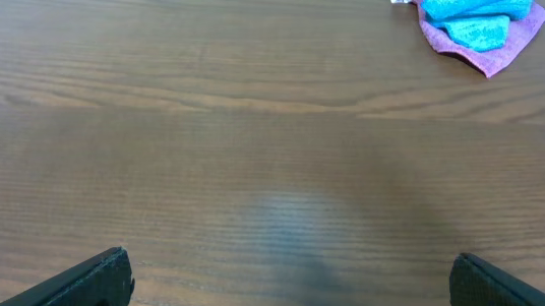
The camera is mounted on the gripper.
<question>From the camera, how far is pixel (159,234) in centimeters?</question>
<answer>24 centimeters</answer>
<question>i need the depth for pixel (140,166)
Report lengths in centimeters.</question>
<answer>28 centimeters</answer>
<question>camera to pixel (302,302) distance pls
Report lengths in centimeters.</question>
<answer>20 centimeters</answer>
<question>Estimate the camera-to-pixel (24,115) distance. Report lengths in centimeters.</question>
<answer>32 centimeters</answer>
